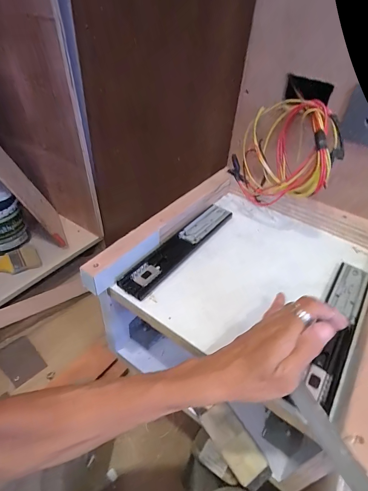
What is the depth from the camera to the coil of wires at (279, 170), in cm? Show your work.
Edge pixels: (231, 155), (344, 155)
Physical size parallel to the image plane ≈ 19.1 cm
Apparent size = 344 − 231 = 113 px
Focal length ≈ 290 px
Distance from the camera = focal length × physical size ÷ apparent size = 290 × 19.1 ÷ 113 = 49.0 cm
